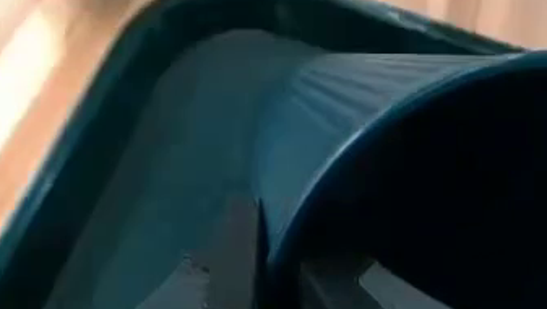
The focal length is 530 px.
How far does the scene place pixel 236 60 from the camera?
243mm

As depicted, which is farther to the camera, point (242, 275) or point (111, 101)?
point (111, 101)

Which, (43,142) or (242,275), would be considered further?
(43,142)

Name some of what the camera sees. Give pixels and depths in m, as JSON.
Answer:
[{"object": "black cup", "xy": [499, 223], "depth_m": 0.141}]

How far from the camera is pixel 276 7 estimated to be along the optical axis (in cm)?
24.7

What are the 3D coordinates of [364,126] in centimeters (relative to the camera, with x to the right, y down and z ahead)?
(1.3, -0.4, 7.6)

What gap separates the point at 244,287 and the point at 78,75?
0.636ft

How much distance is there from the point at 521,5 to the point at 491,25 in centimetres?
2.4

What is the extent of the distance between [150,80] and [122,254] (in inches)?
3.00

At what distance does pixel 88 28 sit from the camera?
0.805ft

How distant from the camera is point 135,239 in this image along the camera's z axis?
0.660ft

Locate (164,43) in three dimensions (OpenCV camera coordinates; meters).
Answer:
(-0.049, -0.050, 0.231)

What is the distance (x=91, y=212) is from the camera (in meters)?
0.203

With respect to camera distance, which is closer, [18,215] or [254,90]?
[18,215]

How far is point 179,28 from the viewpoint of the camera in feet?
0.771

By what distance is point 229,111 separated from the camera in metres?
0.231

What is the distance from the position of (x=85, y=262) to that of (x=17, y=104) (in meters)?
0.080

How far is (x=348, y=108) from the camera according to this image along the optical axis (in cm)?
9.0
